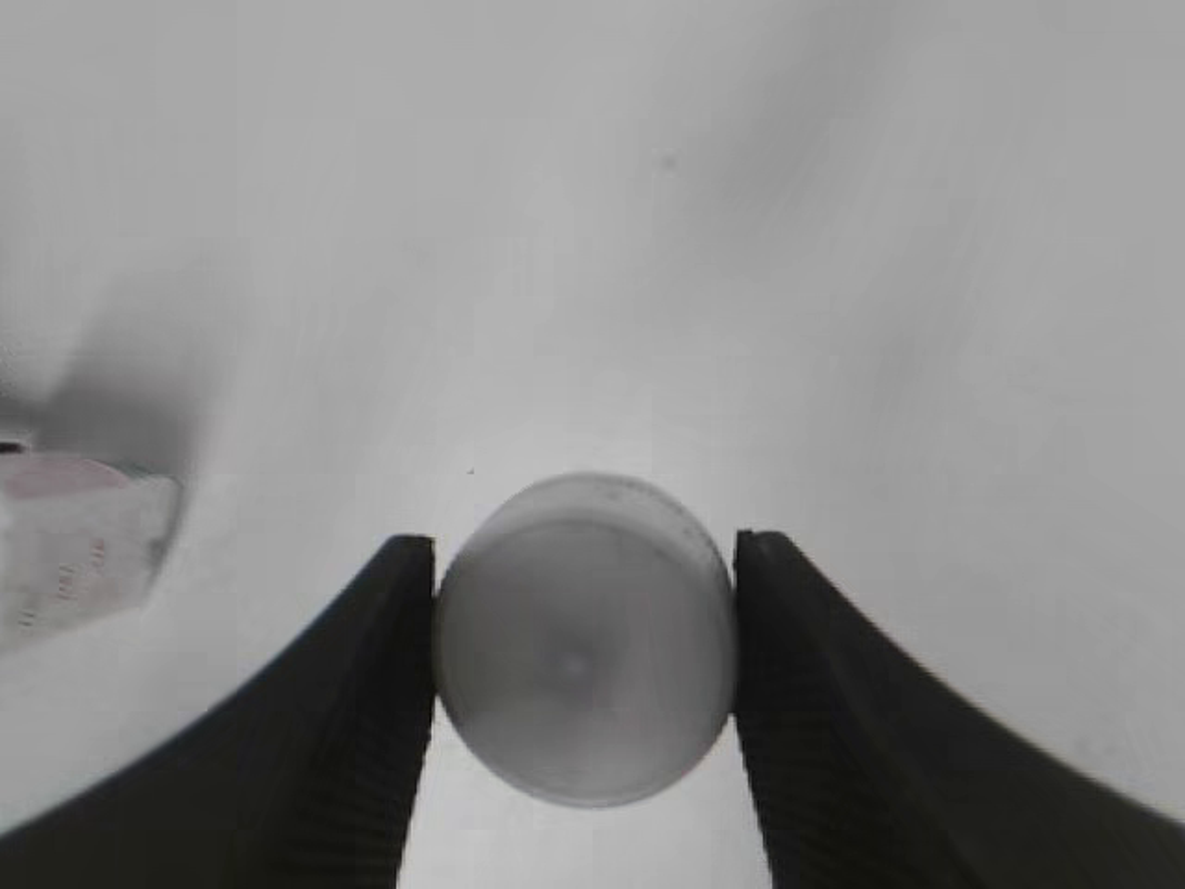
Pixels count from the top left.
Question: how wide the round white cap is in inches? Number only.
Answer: 1.4

